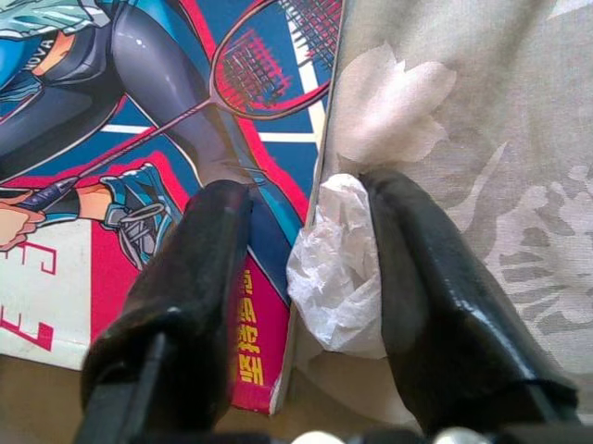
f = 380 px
Checking: how far is the crumpled white wad @ (x=334, y=268) from the spot at (x=476, y=240)? I need it in cm. Return JSON. -> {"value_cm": 3.8}
How far apart are the spot at (x=322, y=379) and the spot at (x=567, y=16) in real space, point to point? I need it in cm. Return JSON. -> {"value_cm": 11.6}
What depth does the camera see the crumpled white wad @ (x=334, y=268) at? I need it in cm. Return JSON. -> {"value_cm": 9.1}
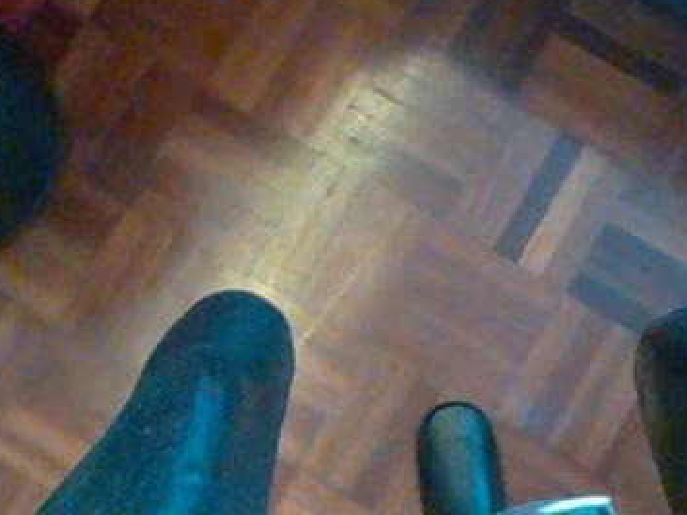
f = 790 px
Checking: how far is the parquet floor @ (x=424, y=202) from the spot at (x=221, y=310)? I need it in cm. Return JSON. -> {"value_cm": 60.5}
How far apart are the spot at (x=420, y=103) and the spot at (x=678, y=514) in real space, point to point? I need it in cm. Return JSON. -> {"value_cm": 63.6}
What depth does the camera see the parquet floor @ (x=424, y=202) at? I need it in cm. Return JSON. -> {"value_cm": 69.1}
